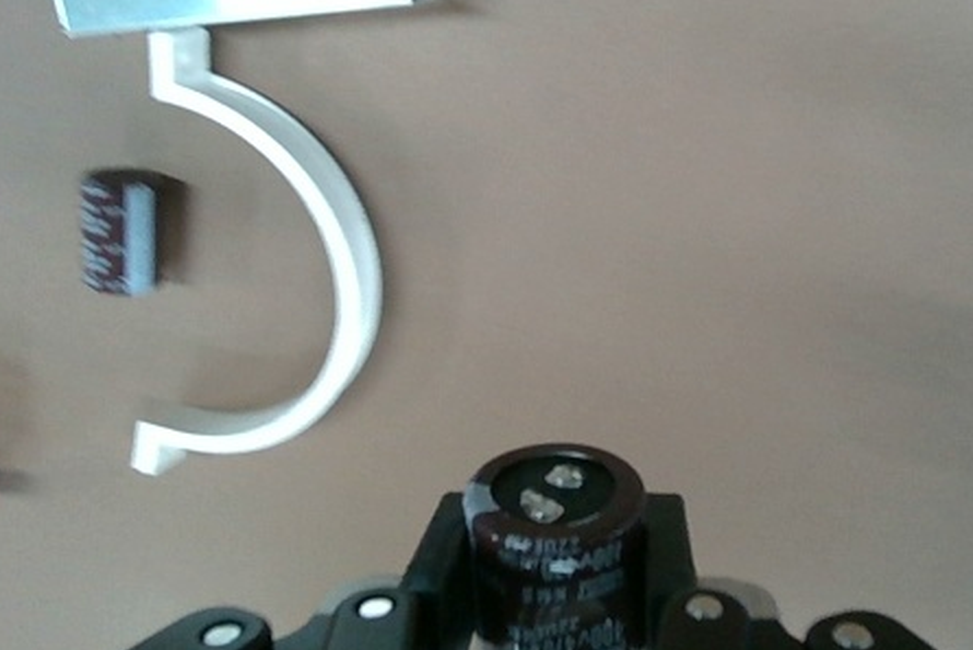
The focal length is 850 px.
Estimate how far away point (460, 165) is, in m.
0.333
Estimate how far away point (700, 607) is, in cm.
11.7
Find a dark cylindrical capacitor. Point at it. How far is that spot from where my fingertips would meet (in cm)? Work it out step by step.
Where the fingertips would meet: pixel (559, 570), depth ≈ 16.4 cm
Dark cylindrical capacitor: pixel (121, 198), depth ≈ 32.8 cm
Ahead = object depth - fingertip depth = 32.8 - 16.4 = 16.4 cm
Right of the fingertips ≈ -18.1 cm
Down from the fingertips ≈ -8.3 cm
Straight-line distance = √(ahead² + right² + down²) = √(16.4² + (-18.1)² + (-8.3)²) = 25.8 cm
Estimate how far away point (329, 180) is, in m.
0.329
